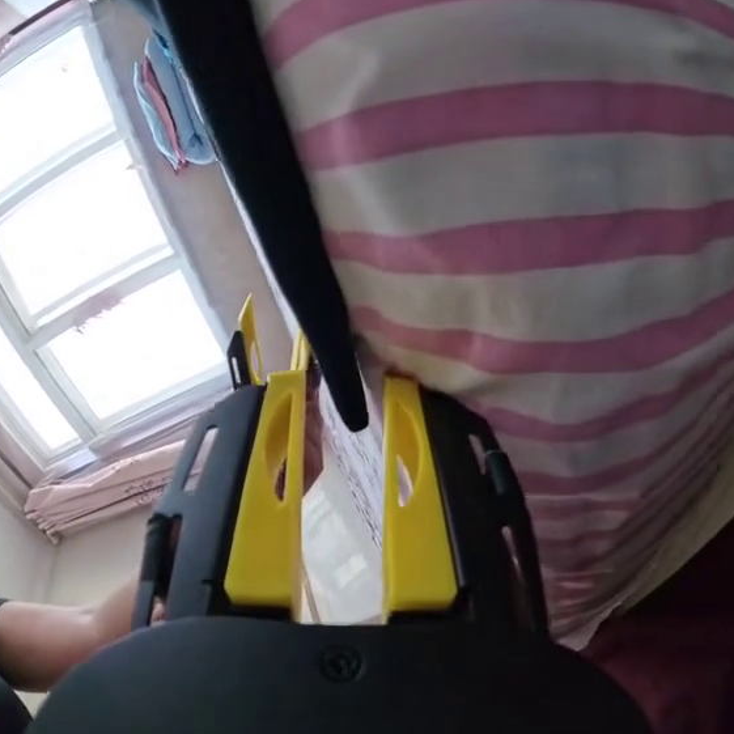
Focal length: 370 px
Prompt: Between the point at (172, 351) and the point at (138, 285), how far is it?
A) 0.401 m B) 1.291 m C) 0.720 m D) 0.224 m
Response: C

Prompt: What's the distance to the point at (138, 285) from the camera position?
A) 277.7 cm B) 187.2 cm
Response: A

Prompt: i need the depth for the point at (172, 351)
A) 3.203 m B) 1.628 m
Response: A

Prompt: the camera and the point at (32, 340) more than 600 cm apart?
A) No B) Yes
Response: A

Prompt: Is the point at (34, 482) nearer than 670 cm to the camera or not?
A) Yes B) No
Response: A

